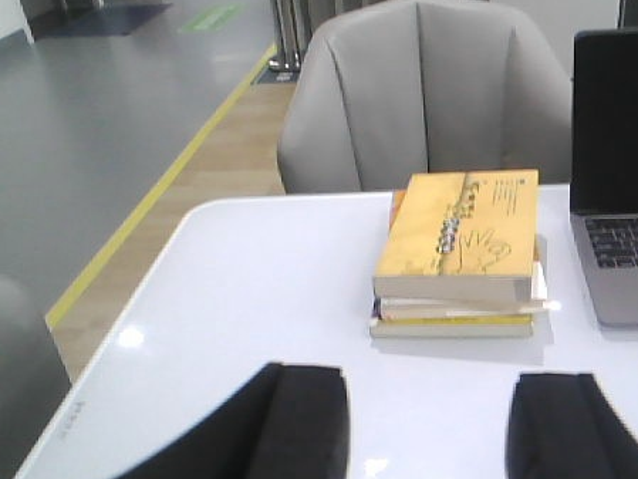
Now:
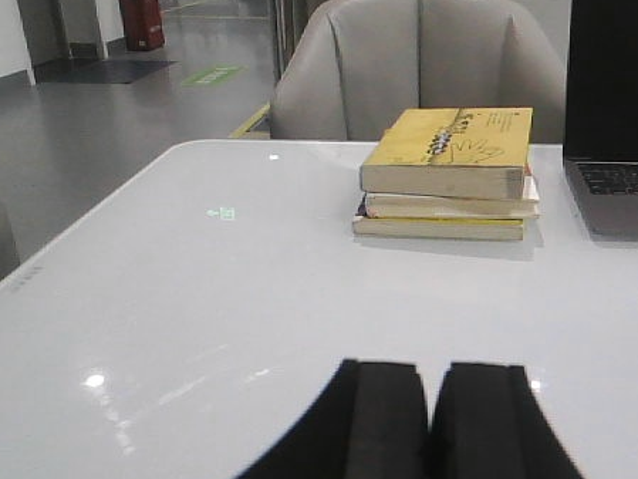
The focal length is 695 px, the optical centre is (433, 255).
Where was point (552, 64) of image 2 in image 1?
[557, 79]
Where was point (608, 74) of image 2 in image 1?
[613, 131]
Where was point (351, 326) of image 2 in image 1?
[376, 470]
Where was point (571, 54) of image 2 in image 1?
[575, 114]
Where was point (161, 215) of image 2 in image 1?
[186, 318]
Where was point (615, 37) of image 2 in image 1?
[619, 95]
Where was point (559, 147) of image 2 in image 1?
[566, 189]
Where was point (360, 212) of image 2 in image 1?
[375, 313]
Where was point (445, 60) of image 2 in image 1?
[448, 75]
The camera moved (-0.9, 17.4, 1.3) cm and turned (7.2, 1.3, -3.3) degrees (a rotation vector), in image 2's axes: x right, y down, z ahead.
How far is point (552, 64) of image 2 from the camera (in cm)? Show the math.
Same point in image 1: (557, 79)
Lens distortion: small
Corrected for the turn = (557, 79) rotated by (-7.2, -1.3, 3.3) degrees = (545, 177)
Shift in y = 177 - 64 = 113 px
Pixels from centre = 177 - 255 = -78 px
Depth = (focal length * move down - pixels from centre * move ahead) / shift = (695 * 17.4 - (-78) * 1.3) / 113 = (12093 - (-101.4)) / 113 = 12194.4 / 113 = 107.9 cm
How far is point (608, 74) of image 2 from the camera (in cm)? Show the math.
Same point in image 1: (613, 131)
Lens distortion: small
Corrected for the turn = (613, 131) rotated by (-7.2, -1.3, 3.3) degrees = (598, 230)
Shift in y = 230 - 74 = 156 px
Pixels from centre = 230 - 255 = -25 px
Depth = (focal length * move down - pixels from centre * move ahead) / shift = (695 * 17.4 - (-25) * 1.3) / 156 = (12093 - (-32.5)) / 156 = 12125.5 / 156 = 77.7 cm
